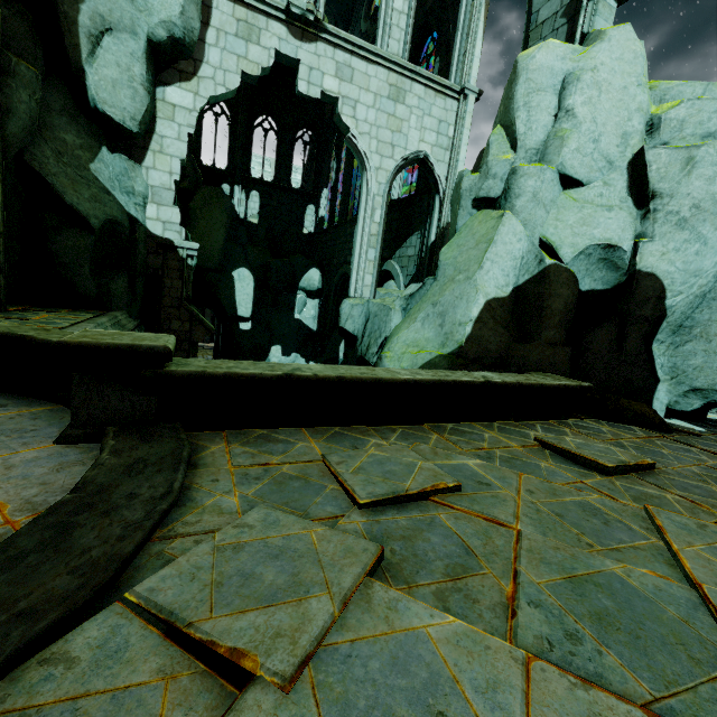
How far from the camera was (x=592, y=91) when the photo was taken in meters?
7.56

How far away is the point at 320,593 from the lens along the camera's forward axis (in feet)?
6.31

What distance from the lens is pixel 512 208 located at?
7762mm

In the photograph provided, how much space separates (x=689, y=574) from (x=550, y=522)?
2.90 feet

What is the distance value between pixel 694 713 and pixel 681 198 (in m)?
8.58

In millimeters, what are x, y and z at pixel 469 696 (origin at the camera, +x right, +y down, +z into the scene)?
(472, 1432, 1520)

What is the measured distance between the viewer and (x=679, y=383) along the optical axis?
25.1 ft

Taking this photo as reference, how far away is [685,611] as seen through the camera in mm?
2215

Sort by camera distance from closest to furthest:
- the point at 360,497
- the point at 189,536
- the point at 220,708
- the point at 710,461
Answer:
the point at 220,708
the point at 189,536
the point at 360,497
the point at 710,461

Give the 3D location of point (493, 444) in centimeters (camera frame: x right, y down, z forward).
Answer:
(184, 117, 489)

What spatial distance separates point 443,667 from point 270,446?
268cm

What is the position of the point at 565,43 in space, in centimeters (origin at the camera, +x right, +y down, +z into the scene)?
(449, -686, 779)

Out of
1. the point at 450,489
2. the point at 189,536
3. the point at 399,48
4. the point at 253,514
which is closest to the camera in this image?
the point at 189,536

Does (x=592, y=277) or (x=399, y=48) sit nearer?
(x=592, y=277)

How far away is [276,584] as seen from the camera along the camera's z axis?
6.47ft

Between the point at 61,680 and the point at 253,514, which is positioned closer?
the point at 61,680

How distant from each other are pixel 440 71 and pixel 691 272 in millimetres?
11664

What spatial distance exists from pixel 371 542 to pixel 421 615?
559 mm

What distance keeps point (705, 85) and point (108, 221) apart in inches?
549

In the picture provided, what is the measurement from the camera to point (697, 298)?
7.32 meters

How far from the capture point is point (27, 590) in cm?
175

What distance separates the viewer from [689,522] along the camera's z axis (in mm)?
3268

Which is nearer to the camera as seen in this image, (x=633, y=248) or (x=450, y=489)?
(x=450, y=489)
